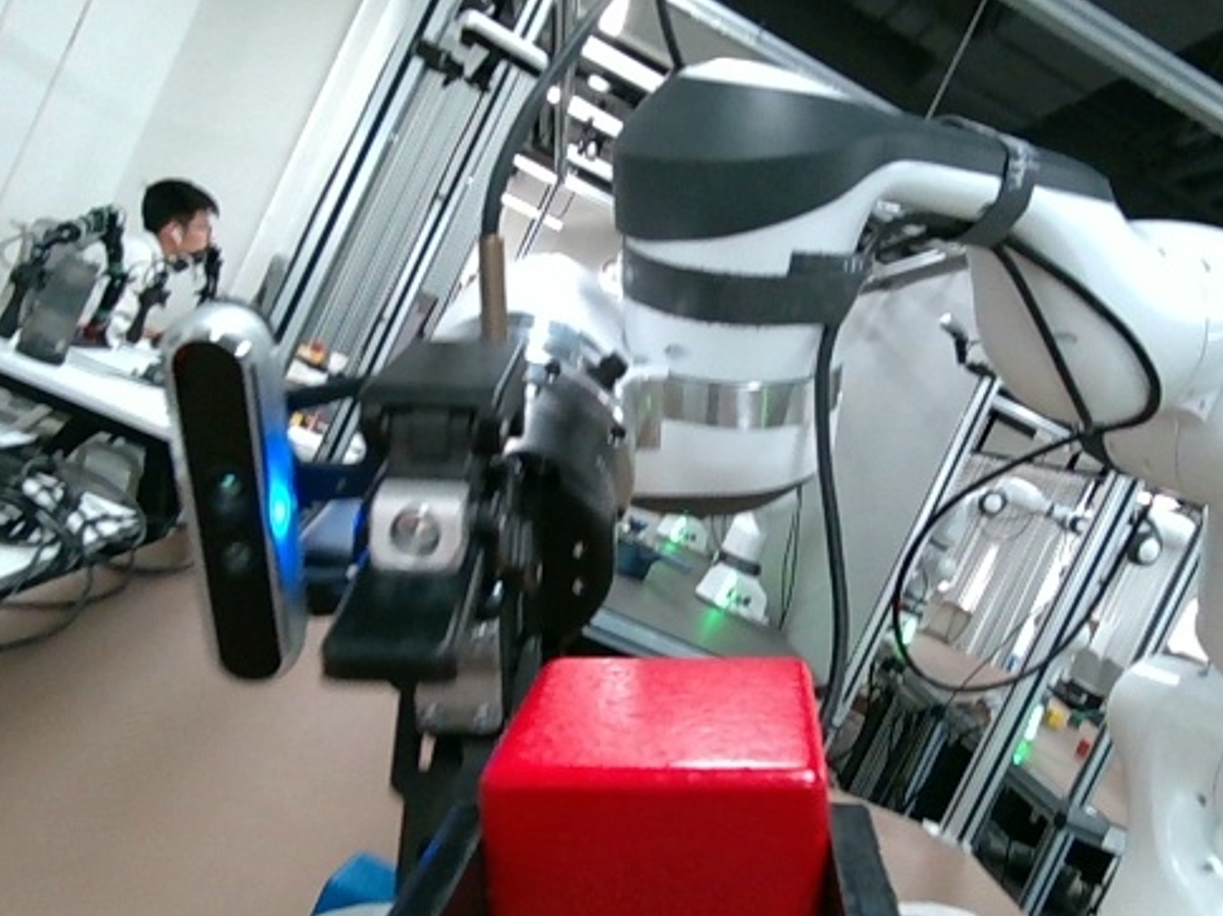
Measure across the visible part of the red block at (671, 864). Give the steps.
Real size ≈ 4.9 cm
Edges: (485, 864), (828, 864)
Apparent size = 828 - 485 = 343 px
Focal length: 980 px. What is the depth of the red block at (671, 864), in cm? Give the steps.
Distance = focal length · real size / apparent size = 980 · 4.9 / 343 = 14.0 cm
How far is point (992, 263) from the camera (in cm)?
51.9
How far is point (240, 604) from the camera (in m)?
0.263
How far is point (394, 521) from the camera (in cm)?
25.3
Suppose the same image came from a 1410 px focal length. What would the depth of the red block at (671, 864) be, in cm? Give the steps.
Distance = focal length · real size / apparent size = 1410 · 4.9 / 343 = 20.1 cm
